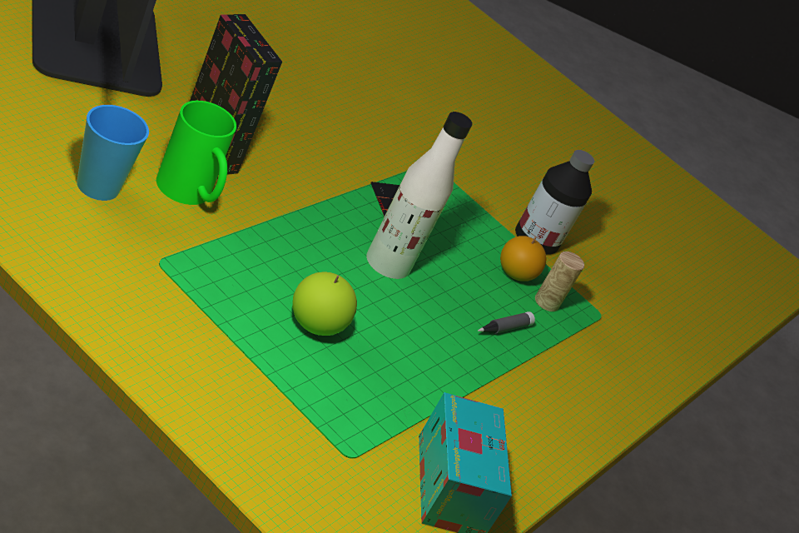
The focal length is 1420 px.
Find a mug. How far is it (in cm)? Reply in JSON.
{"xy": [196, 154], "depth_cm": 167.9}
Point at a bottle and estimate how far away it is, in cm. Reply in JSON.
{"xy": [558, 202], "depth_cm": 188.5}
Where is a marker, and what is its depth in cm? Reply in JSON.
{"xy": [508, 323], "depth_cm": 176.5}
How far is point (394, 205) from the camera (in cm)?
172.4
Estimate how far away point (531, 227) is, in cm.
192.1
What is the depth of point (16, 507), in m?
2.448
